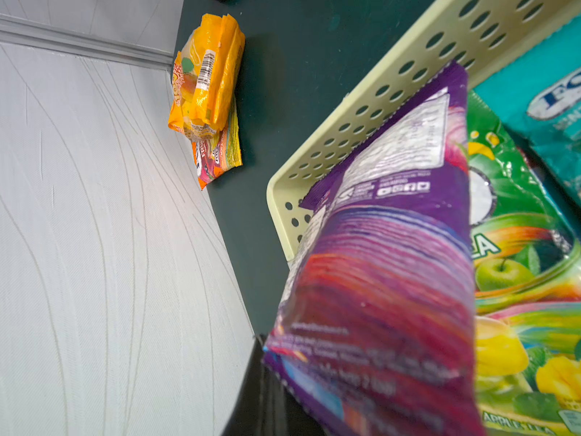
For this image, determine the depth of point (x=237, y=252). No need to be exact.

43 cm

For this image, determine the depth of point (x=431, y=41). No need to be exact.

11 cm

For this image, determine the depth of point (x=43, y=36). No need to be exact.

45 cm

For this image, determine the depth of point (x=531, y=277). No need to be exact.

13 cm

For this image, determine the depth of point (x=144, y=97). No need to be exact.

55 cm

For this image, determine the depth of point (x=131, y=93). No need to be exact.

53 cm

